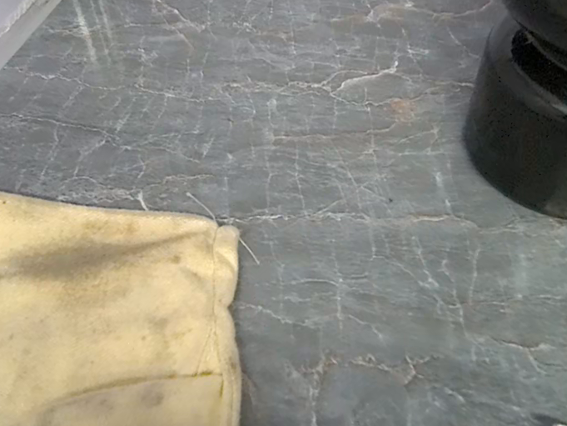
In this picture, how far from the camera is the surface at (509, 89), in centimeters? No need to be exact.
Approx. 22 centimeters

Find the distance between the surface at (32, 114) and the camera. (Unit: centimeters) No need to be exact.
Approx. 29 centimeters

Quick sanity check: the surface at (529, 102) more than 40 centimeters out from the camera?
No

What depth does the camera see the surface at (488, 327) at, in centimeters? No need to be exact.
Approx. 21 centimeters

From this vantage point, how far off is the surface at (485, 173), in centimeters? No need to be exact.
Approx. 25 centimeters

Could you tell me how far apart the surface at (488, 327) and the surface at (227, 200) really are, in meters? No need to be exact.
Approx. 0.12 meters

